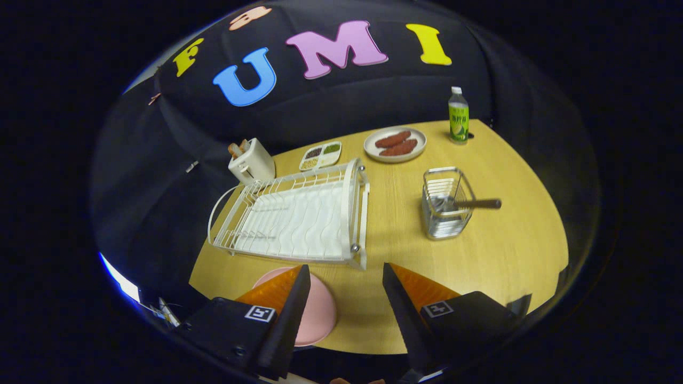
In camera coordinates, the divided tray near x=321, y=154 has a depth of sixty-one centimetres.
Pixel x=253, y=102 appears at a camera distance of fifty-nine centimetres.
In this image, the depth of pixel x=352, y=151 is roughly fifty-nine centimetres.
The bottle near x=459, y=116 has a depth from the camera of thirty-seven centimetres.
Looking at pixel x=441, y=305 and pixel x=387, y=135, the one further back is pixel x=387, y=135.
